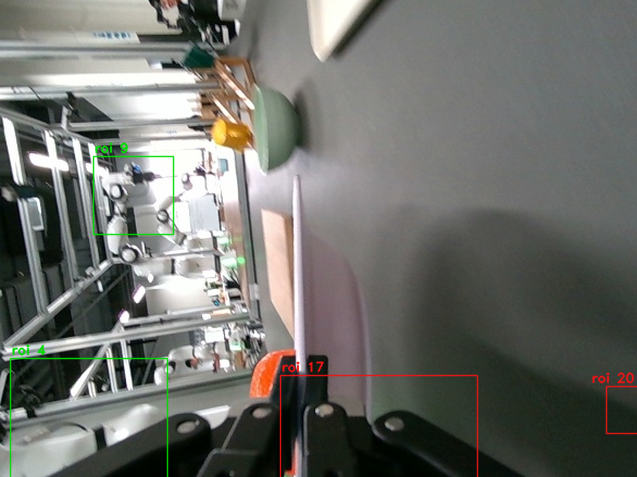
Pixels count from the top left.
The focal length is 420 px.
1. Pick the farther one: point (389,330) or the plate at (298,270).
point (389,330)
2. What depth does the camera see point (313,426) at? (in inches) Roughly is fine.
4in
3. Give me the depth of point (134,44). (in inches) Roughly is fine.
55in
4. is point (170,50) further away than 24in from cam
yes
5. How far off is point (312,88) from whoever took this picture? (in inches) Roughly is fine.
21in
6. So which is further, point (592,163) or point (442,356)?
point (442,356)
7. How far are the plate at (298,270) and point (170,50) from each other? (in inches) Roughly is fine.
57in
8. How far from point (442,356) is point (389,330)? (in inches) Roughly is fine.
3in
